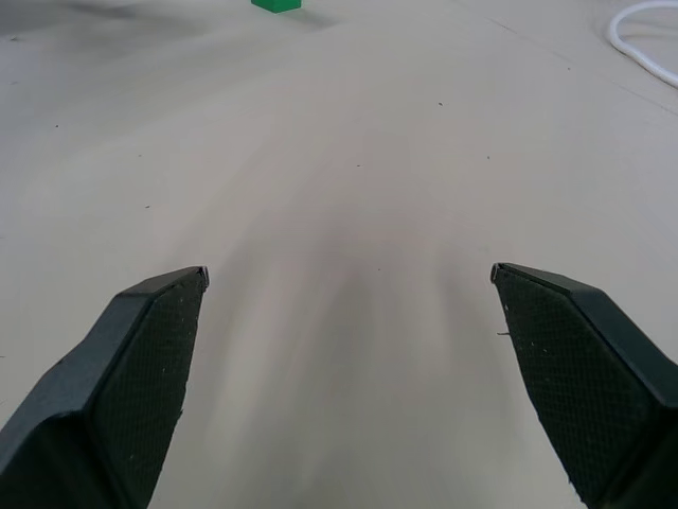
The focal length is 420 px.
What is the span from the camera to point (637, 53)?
31.7 centimetres

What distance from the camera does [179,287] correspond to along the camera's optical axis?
3.35 inches

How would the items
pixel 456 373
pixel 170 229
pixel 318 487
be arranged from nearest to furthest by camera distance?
pixel 318 487 < pixel 456 373 < pixel 170 229

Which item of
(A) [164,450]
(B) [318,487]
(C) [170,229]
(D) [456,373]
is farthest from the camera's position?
(C) [170,229]

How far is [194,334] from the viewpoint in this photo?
0.093 metres

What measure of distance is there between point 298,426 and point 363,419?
1.9cm

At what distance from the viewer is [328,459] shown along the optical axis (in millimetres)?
110

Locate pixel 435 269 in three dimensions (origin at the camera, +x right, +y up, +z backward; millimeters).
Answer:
(40, -6, -161)

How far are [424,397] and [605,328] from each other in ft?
0.219

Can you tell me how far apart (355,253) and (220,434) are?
8.1 cm

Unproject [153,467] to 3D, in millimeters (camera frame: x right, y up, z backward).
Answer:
(-30, -36, -70)

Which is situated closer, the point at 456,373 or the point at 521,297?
the point at 521,297

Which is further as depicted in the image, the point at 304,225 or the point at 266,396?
the point at 304,225

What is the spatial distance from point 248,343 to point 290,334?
14 millimetres

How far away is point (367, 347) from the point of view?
136mm

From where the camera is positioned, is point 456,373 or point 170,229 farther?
point 170,229

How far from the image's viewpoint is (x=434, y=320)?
0.472 ft

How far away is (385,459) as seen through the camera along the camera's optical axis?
111mm

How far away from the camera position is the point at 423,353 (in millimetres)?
135

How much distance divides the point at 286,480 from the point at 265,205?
0.107 metres

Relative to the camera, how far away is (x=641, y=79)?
30.2 centimetres

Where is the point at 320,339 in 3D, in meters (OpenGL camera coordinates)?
(-0.004, -0.028, -0.137)
